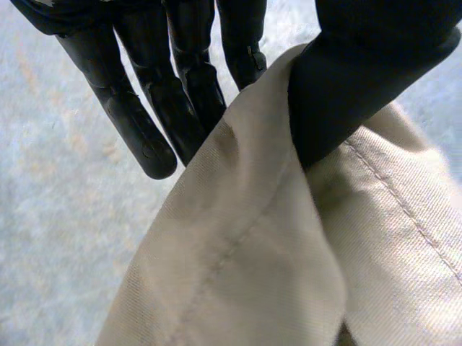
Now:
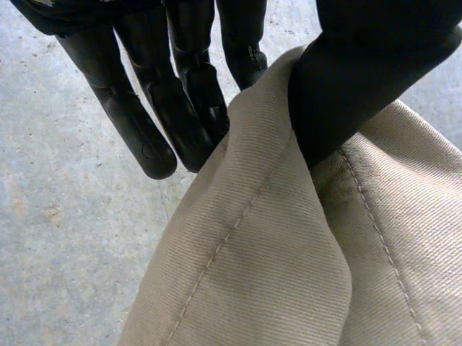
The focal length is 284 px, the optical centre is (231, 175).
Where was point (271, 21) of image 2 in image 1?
out of view
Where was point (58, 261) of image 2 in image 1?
[118, 197]
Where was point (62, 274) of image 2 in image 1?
[123, 210]
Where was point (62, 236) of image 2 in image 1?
[120, 173]
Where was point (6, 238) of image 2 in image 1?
[70, 174]
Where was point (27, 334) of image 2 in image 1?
[99, 263]
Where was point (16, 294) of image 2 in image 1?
[85, 227]
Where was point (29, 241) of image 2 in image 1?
[91, 178]
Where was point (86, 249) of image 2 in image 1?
[144, 187]
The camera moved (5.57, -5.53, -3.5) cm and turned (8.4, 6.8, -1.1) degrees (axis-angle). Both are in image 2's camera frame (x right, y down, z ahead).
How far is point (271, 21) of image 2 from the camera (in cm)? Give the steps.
In image 1: out of view, so can't triangulate
Depth: about 92.2 cm
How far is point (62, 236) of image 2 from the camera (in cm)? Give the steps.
In image 1: (120, 173)
Lens distortion: small
With the camera's turn undone = (120, 173) rotated by (-8.4, -6.8, 1.1) degrees = (77, 213)
Parallax in y = 213 - 236 = -23 px
Pixels from centre = 213 - 175 = 38 px
Depth = (focal length * move down - pixels from centre * move ahead) / parallax = (284 * (-5.53) - 38 * (-3.5)) / (-23) = (-1570.52 - (-133)) / (-23) = -1437.52 / (-23) = 62.5 cm
